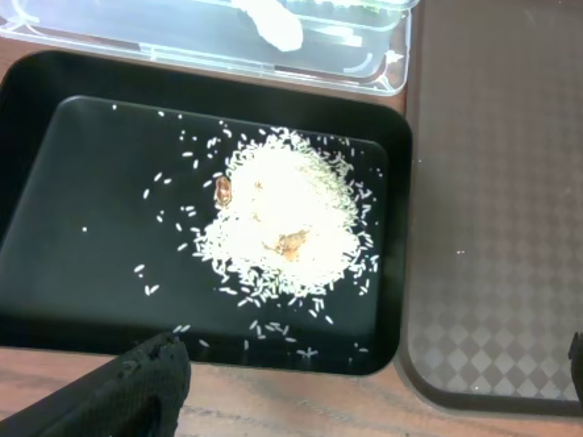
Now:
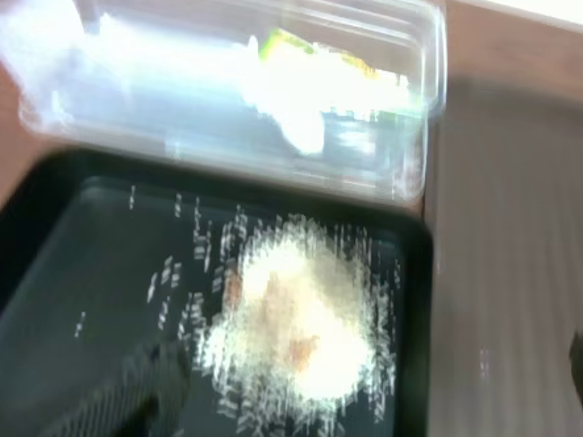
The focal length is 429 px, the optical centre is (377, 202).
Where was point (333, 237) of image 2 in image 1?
[316, 137]
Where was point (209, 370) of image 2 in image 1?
[208, 262]
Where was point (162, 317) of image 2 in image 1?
[159, 218]
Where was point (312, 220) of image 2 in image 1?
[295, 121]
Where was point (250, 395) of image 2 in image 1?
[247, 283]
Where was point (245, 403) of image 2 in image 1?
[243, 289]
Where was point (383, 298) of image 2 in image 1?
[366, 193]
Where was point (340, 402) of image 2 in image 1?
[328, 285]
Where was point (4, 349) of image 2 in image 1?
[21, 250]
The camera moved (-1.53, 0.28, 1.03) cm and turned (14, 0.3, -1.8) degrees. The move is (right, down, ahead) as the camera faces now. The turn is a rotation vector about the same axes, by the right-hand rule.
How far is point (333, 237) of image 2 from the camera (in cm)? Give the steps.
In image 1: (316, 137)
Lens distortion: small
Corrected for the turn = (316, 137) rotated by (-14, -0.3, 1.8) degrees = (315, 240)
Disparity in x = 315 − 333 = -18 px
Pixels from centre = 315 − 377 = -62 px
Depth = (focal length × move right − pixels from centre × move ahead) ÷ disparity = (429 × (-1.53) − (-62) × 1.03) ÷ (-18) = (-656.37 − (-63.86)) ÷ (-18) = -592.51 ÷ (-18) = 32.9 cm
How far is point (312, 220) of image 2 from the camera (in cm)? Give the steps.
In image 1: (295, 121)
Lens distortion: small
Corrected for the turn = (295, 121) rotated by (-14, -0.3, 1.8) degrees = (295, 224)
Disparity in x = 295 − 312 = -17 px
Pixels from centre = 295 − 377 = -82 px
Depth = (focal length × move right − pixels from centre × move ahead) ÷ disparity = (429 × (-1.53) − (-82) × 1.03) ÷ (-17) = (-656.37 − (-84.46)) ÷ (-17) = -571.91 ÷ (-17) = 33.6 cm
